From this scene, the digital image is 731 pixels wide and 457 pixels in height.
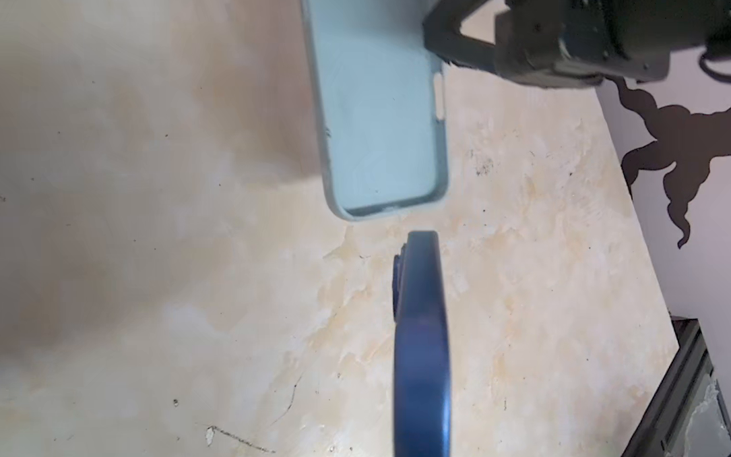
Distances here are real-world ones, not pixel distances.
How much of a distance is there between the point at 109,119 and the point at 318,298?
0.408 feet

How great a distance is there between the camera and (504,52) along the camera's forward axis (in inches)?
6.37

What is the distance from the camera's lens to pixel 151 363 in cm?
20.3

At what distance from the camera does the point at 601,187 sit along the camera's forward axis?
1.598 ft

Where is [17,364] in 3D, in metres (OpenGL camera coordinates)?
(-0.129, -0.049, -0.180)

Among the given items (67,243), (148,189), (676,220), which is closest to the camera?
(67,243)

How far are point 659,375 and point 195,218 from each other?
20.41 inches

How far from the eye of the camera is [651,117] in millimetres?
559

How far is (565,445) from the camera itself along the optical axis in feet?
1.157

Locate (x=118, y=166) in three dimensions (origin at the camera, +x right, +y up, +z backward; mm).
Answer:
(-108, 24, -217)

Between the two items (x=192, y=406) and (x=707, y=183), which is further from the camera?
(x=707, y=183)

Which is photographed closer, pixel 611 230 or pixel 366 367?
pixel 366 367

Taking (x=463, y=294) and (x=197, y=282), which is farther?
(x=463, y=294)

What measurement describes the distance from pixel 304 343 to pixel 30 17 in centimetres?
17.7

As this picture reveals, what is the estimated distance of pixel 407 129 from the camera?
9.36 inches

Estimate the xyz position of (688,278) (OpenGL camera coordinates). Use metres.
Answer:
(0.443, -0.064, -0.569)

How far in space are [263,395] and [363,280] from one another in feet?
0.281

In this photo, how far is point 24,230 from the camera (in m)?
0.193

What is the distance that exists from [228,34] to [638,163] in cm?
54.2

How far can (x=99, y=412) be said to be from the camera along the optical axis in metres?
0.189

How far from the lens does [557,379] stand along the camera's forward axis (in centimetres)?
36.7

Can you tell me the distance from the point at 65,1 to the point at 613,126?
0.596 meters

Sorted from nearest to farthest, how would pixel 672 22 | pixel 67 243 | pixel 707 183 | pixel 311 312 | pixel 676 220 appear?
pixel 672 22, pixel 67 243, pixel 311 312, pixel 707 183, pixel 676 220
